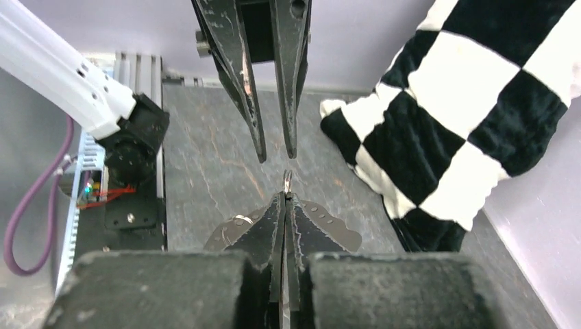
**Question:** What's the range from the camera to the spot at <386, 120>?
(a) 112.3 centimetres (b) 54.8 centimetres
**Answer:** b

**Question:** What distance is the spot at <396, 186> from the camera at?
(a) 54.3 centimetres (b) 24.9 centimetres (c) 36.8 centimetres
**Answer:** a

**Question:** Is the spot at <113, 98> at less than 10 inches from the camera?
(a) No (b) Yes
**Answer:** a

